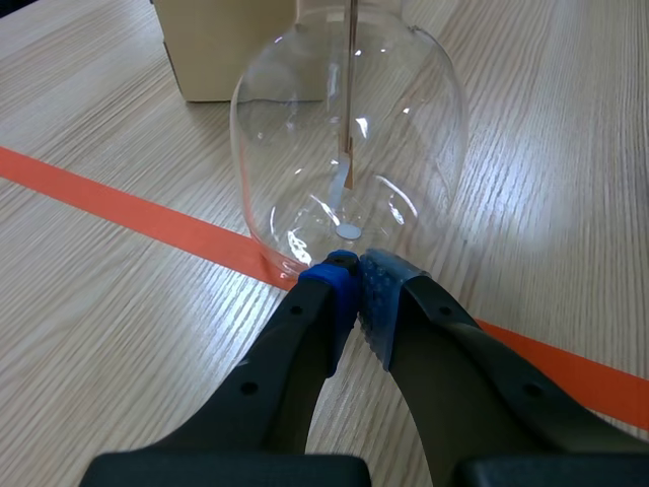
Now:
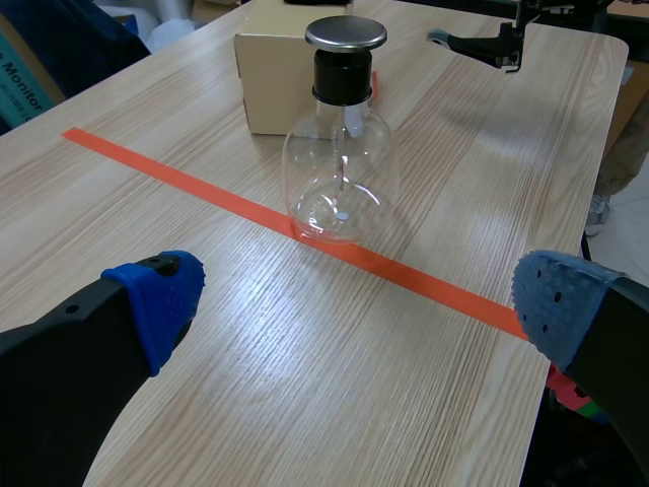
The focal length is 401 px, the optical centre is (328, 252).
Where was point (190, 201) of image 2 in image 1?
[80, 223]
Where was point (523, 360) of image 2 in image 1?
out of view
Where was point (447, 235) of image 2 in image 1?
[541, 254]
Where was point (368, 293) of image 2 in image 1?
hidden
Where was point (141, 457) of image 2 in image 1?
out of view
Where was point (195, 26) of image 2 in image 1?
out of view
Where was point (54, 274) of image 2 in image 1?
out of view
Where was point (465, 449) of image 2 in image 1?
out of view
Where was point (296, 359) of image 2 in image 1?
out of view
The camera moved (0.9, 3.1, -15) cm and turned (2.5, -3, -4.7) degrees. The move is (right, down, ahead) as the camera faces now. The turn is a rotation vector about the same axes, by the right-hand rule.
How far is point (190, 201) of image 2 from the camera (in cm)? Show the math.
Same point in image 1: (80, 223)
Lens distortion: small
With the camera's turn undone = (80, 223) rotated by (-2.5, 3, 4.7) degrees = (111, 222)
Disparity in x = 111 − 190 = -79 px
Pixels from centre = 111 − 328 = -217 px
Depth = (focal length × move right − pixels from centre × move ahead) ÷ disparity = (401 × 0.9 − (-217) × (-15)) ÷ (-79) = (360.9 − 3255) ÷ (-79) = -2894.1 ÷ (-79) = 36.6 cm
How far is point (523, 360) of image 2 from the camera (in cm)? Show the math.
Same point in image 1: out of view, so can't triangulate
Depth by eye ≈ 25.8 cm
